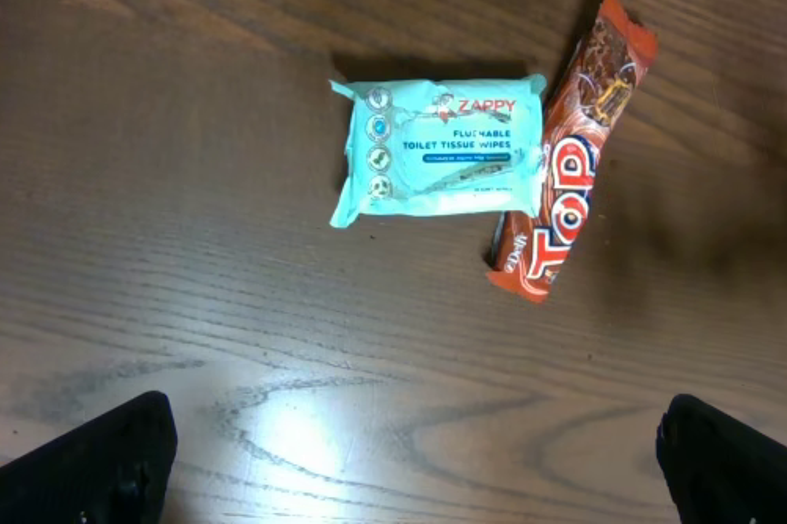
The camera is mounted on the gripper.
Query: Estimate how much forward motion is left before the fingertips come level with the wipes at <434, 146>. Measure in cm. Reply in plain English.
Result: Depth-wise, along the approach, the wipes at <434, 146> lie in front of the fingers by 19.8 cm.
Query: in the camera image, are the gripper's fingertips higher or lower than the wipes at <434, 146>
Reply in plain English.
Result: The gripper's fingertips are lower in the camera image.
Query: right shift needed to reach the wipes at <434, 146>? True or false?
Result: True
